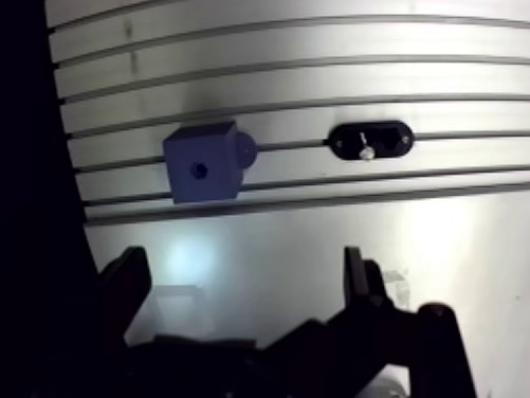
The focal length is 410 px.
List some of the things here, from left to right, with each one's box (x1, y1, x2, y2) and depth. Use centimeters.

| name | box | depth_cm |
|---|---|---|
| blue plastic block | [163, 122, 257, 203] | 42.8 |
| silver metal bolt | [359, 132, 376, 161] | 45.1 |

